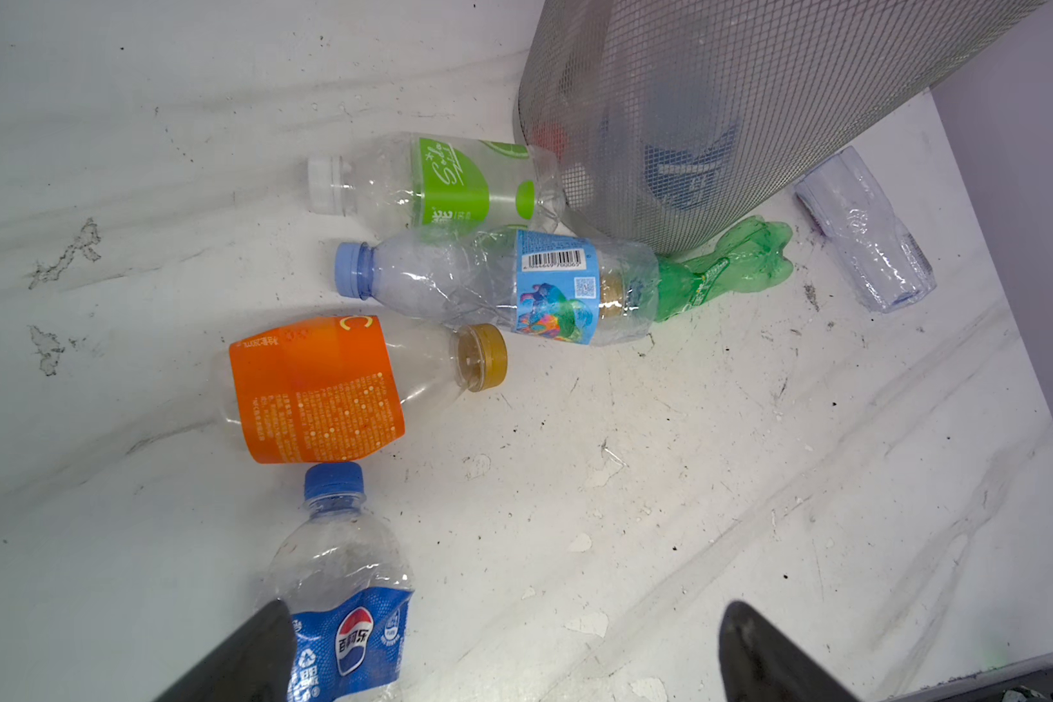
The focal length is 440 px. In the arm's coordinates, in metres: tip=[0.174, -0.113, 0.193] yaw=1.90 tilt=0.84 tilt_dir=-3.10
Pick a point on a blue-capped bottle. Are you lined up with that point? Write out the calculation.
Blue-capped bottle: pixel (341, 578)
Where the gripper would land if lowered straight down: (414, 575)
Offset right in the picture ~ -0.039 m
Offset up in the picture ~ 0.003 m
Picture right, in the arm's axes = (cos(yaw), sin(yaw)) = (cos(1.90), sin(1.90)) = (-0.323, 0.946)
Picture up, in the arm's axes = (-sin(yaw), cos(yaw)) = (-0.946, -0.323)
Move = offset right * picture right + offset up * picture up = -0.039 * (-0.323, 0.946) + 0.003 * (-0.946, -0.323) = (0.010, -0.038) m
New position = tip + move = (0.174, -0.113) + (0.010, -0.038) = (0.184, -0.151) m
Distance to move = sqrt(0.010**2 + (-0.038)**2) = 0.039 m
Lined up (within 0.02 m)? 0.039 >= 0.02, so no
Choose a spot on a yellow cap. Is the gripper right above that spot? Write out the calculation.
Yellow cap: pixel (483, 347)
Where the gripper would land if lowered straight down: (414, 575)
Offset right in the picture ~ 0.029 m
Offset up in the picture ~ 0.122 m
Picture right, in the arm's axes = (cos(yaw), sin(yaw)) = (cos(1.90), sin(1.90)) = (-0.323, 0.946)
Picture up, in the arm's axes = (-sin(yaw), cos(yaw)) = (-0.946, -0.323)
Move = offset right * picture right + offset up * picture up = 0.029 * (-0.323, 0.946) + 0.122 * (-0.946, -0.323) = (-0.125, -0.012) m
New position = tip + move = (0.174, -0.113) + (-0.125, -0.012) = (0.049, -0.125) m
Distance to move = sqrt((-0.125)**2 + (-0.012)**2) = 0.126 m
Lined up (within 0.02 m)? 0.126 >= 0.02, so no
